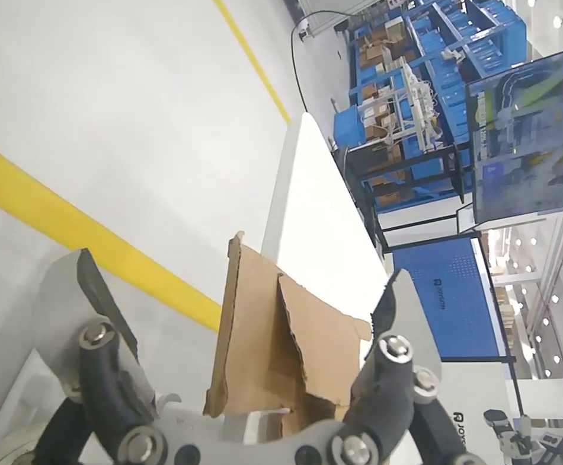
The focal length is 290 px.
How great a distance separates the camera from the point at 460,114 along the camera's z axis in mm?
3100

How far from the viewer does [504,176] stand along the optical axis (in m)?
2.341

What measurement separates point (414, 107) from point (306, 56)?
1.092 m

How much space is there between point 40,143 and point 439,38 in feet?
17.071

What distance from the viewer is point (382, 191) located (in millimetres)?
3007

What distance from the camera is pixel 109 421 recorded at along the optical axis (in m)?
0.060

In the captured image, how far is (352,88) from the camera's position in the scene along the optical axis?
4539 mm

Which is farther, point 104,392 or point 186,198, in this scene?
point 186,198

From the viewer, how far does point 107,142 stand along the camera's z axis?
0.757 meters

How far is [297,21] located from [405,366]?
3.384 meters

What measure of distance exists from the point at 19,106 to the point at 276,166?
1.257 m

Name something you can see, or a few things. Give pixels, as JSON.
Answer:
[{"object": "carton", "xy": [280, 350]}]

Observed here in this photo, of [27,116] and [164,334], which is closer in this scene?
[27,116]

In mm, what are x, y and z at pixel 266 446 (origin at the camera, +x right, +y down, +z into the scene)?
(-3, 46, 57)

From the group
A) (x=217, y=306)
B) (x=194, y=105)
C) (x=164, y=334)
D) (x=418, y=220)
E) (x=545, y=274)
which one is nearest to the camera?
(x=164, y=334)

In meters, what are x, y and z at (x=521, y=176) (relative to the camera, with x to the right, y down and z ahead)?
(1.838, -0.429, 2.313)

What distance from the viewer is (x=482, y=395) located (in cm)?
266.6

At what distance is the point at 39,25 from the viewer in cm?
64.8
